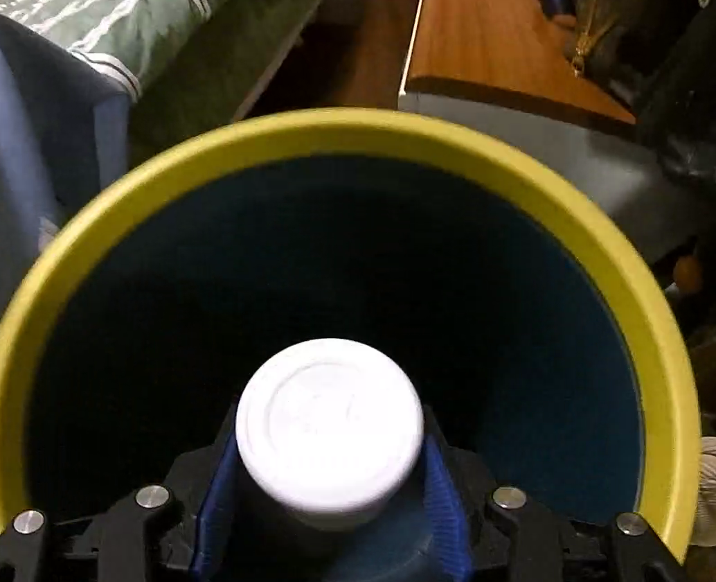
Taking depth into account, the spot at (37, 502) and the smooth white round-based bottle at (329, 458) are 0.108 m apart.
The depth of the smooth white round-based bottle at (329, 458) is 0.092 m.
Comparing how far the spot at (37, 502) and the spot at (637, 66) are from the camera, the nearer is the spot at (37, 502).
